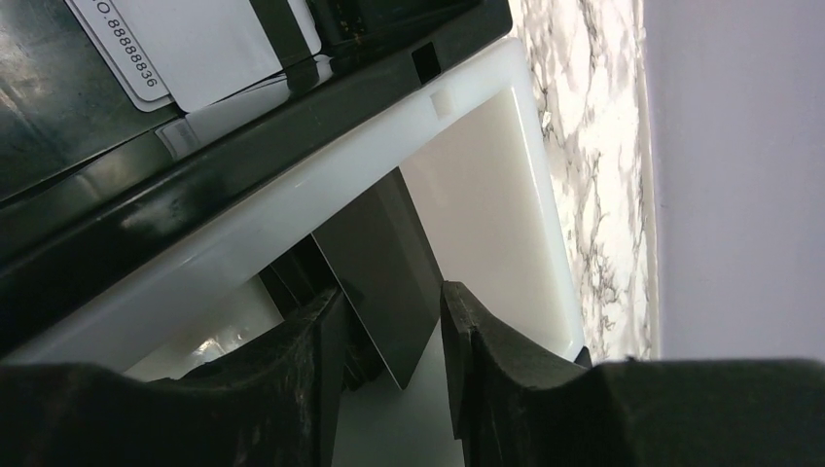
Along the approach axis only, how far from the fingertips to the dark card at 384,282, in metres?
0.008 metres
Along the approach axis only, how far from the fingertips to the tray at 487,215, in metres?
0.017 metres
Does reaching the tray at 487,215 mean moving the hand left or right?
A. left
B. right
B
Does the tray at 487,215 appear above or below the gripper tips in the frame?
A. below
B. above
B
